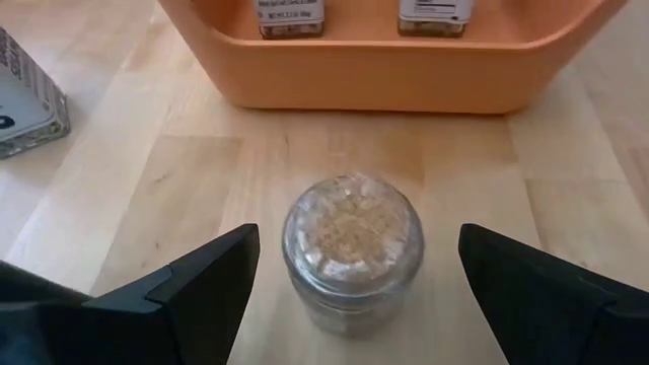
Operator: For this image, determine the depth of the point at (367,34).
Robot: 8.2 in
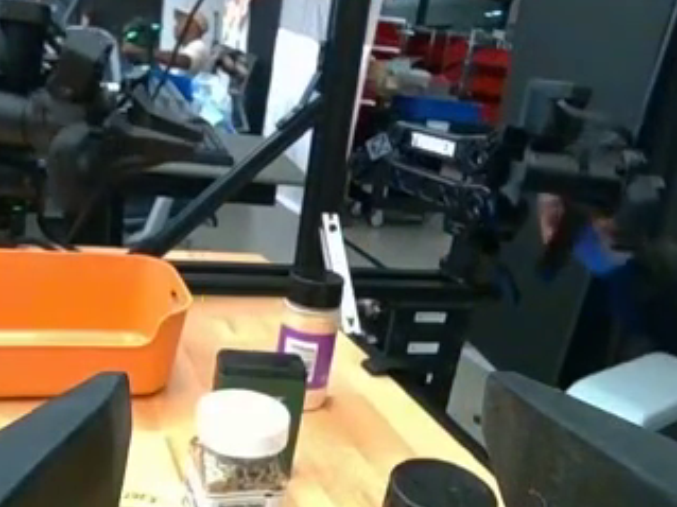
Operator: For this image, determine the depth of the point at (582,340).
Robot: 85.0 in
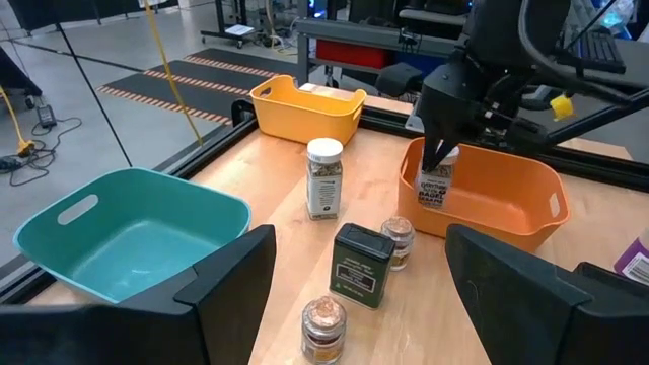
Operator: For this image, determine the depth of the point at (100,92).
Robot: 110.2 in
